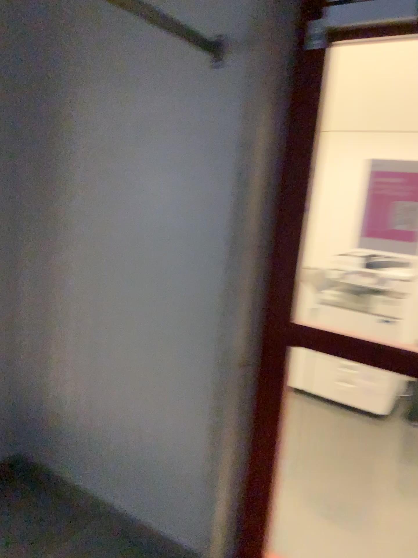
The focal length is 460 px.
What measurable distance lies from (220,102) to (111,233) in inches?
27.6

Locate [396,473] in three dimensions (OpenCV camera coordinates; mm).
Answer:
(1123, 1194, 2756)

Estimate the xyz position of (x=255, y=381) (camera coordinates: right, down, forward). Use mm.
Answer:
(177, 413, 1759)

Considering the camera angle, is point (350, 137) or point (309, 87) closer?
point (309, 87)

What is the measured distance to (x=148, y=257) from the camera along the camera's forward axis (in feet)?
6.07

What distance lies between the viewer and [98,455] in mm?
2117

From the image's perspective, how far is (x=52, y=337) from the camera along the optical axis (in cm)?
220

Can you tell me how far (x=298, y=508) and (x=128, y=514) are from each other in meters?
0.88

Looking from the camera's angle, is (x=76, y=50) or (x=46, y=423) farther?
(x=46, y=423)

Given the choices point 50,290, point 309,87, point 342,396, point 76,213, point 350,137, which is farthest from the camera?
point 350,137

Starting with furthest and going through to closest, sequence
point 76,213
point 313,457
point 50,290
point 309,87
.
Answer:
point 313,457 > point 50,290 > point 76,213 > point 309,87

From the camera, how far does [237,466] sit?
1848 mm

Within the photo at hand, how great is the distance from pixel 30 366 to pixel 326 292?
224cm

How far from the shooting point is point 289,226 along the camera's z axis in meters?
1.63

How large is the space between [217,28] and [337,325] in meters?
2.39

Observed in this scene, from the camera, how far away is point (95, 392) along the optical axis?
6.84 feet

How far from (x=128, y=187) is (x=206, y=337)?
682mm

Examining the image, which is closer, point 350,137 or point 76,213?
point 76,213

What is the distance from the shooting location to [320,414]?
3.42 meters

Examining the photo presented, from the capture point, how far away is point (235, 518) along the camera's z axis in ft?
6.20

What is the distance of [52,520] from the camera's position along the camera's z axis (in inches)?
82.6

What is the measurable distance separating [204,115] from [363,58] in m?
2.89

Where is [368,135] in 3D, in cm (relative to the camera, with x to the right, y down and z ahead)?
(136, -117, 393)
